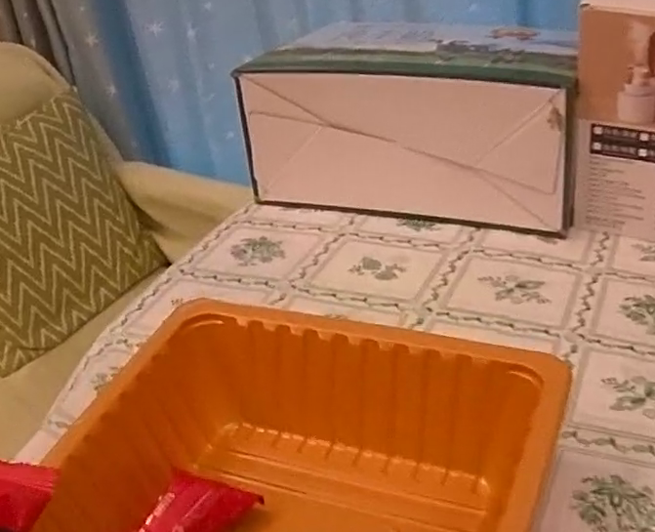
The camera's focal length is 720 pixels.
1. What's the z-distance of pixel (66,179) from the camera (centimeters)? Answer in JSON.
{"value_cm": 117.6}
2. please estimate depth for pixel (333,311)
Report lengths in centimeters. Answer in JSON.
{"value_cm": 49.1}
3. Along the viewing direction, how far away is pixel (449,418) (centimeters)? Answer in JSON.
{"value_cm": 35.1}
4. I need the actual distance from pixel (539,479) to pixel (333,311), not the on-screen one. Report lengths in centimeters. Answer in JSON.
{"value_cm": 24.3}
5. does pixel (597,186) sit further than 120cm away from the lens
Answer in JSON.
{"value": false}
